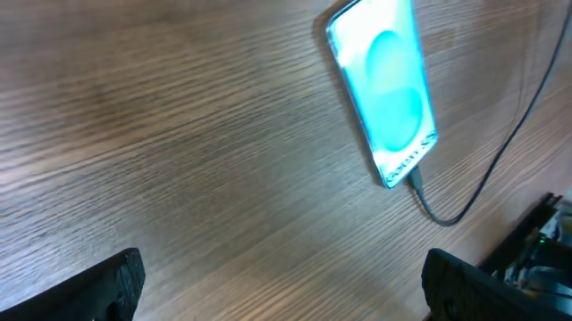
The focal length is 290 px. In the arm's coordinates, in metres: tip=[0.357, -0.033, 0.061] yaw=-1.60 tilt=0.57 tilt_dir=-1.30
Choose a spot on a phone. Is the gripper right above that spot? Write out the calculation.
Phone: pixel (372, 35)
Spot straight below the gripper: (211, 187)
Offset right in the picture ≈ 0.105 m
Offset up in the picture ≈ 0.083 m
Picture right, in the arm's axes = (cos(yaw), sin(yaw)) = (cos(-1.60), sin(-1.60)) = (-0.029, -1.000)
Picture up, in the arm's axes = (-sin(yaw), cos(yaw)) = (1.000, -0.029)
Move = offset right × picture right + offset up × picture up = 0.105 × (-0.029, -1.000) + 0.083 × (1.000, -0.029) = (0.080, -0.107) m
New position = tip + move = (0.357, -0.033) + (0.080, -0.107) = (0.437, -0.140) m
Length of the move = √(0.080² + (-0.107)²) = 0.134 m
Lined up (within 0.02 m)? 0.134 ≥ 0.02, so no
